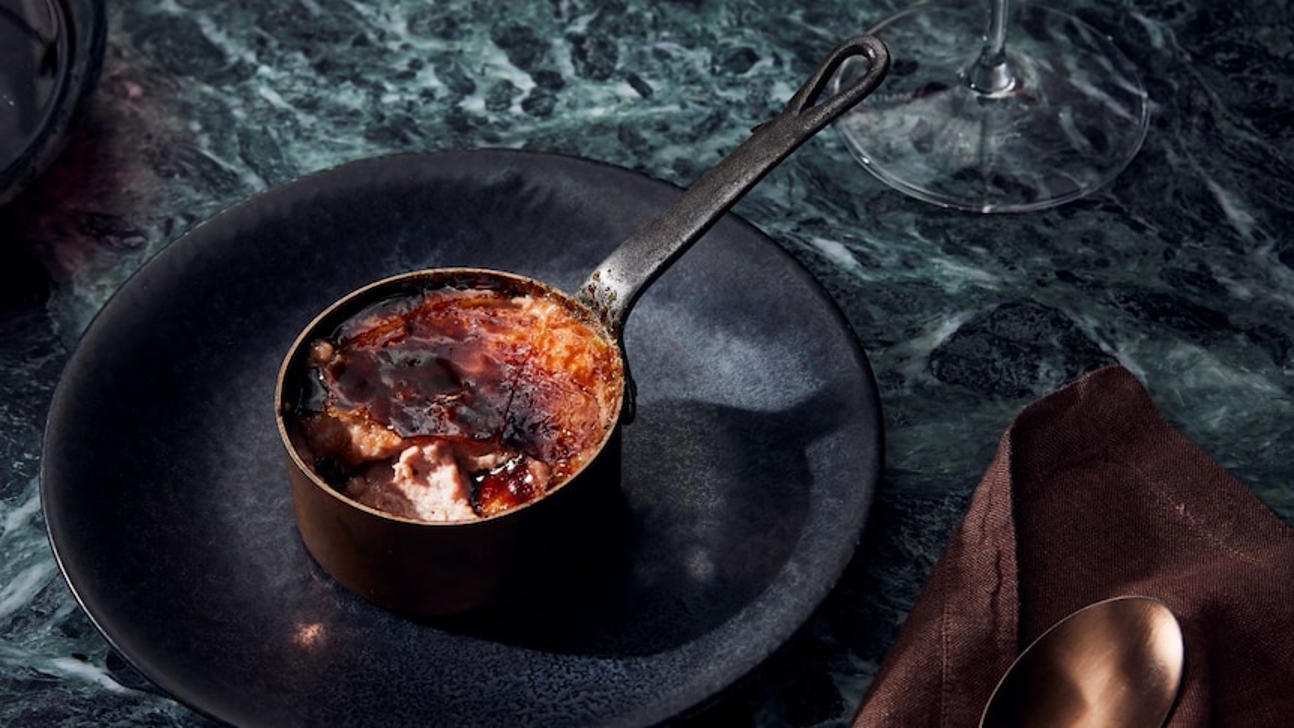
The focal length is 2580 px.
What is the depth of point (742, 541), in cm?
69.4
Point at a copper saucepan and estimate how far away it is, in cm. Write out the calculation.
Pixel: (581, 496)
Endpoints: (352, 590), (869, 36)
Apparent size = √((869 − 352)² + (590 − 36)²) = 758 px
Physical size ≈ 19.8 cm
Depth = focal length × physical size / apparent size = 2580 × 19.8 / 758 = 67.4 cm
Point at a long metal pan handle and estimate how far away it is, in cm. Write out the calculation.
Pixel: (725, 183)
Endpoints: (590, 306), (881, 45)
Apparent size = √((881 − 590)² + (306 − 45)²) = 391 px
Physical size ≈ 10.5 cm
Depth = focal length × physical size / apparent size = 2580 × 10.5 / 391 = 69.3 cm
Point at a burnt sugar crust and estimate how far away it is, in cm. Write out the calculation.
Pixel: (457, 403)
Endpoints: (291, 430), (622, 373)
Apparent size = √((622 − 291)² + (430 − 373)²) = 336 px
Physical size ≈ 8.9 cm
Depth = focal length × physical size / apparent size = 2580 × 8.9 / 336 = 68.3 cm
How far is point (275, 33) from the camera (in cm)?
89.0
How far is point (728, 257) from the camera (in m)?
0.757
